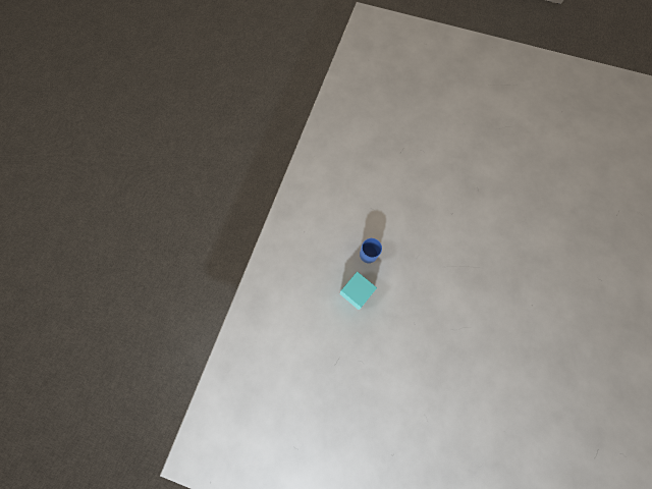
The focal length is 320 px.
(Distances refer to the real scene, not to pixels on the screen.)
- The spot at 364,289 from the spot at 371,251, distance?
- 82 mm
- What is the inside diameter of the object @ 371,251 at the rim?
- 30 mm
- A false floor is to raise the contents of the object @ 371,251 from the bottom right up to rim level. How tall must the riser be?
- 38 mm
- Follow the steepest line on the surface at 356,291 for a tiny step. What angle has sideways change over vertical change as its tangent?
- 90°
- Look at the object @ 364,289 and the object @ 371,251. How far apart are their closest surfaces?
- 28 mm
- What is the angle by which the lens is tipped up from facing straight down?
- 16°
